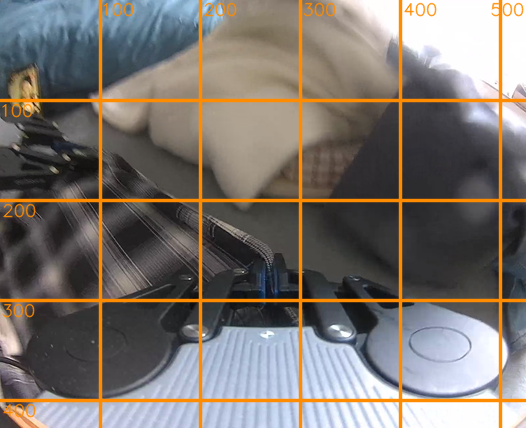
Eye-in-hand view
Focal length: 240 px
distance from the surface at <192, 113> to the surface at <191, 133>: 23mm
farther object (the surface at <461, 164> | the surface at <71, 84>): the surface at <71, 84>
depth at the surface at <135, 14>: 369mm
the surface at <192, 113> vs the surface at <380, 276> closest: the surface at <380, 276>
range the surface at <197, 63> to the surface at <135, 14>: 364mm
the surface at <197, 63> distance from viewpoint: 248mm
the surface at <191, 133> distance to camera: 232mm
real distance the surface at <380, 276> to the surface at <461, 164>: 108mm
